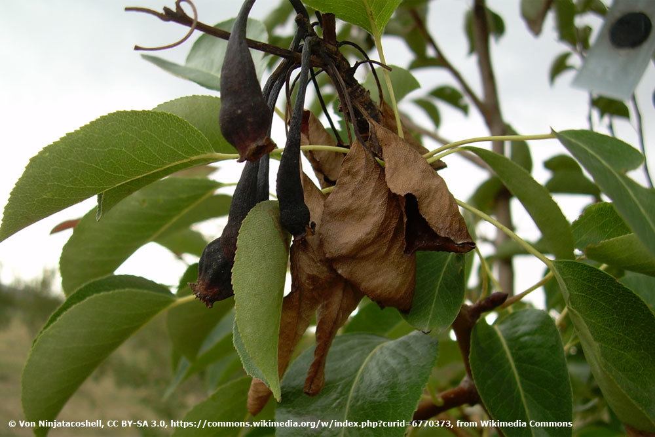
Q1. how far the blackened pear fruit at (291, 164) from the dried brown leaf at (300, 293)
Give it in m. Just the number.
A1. 0.043

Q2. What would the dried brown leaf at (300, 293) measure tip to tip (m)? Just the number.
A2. 0.071

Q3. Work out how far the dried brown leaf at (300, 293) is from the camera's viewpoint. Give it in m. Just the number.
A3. 0.281

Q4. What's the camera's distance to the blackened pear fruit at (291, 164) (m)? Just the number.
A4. 0.263

